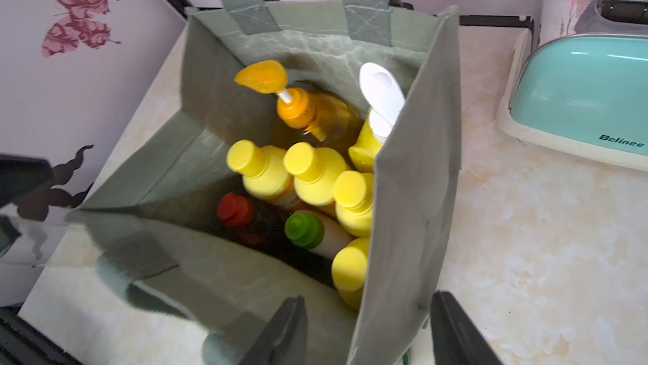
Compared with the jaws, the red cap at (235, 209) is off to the left.
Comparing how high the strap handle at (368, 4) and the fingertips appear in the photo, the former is higher.
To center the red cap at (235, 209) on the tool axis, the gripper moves 5.4 in to the left and 4.1 in down.
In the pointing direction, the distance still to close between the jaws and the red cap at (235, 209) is 7.1 in.
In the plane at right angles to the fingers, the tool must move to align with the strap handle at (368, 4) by 0.1 in to the left and 2.9 in up.
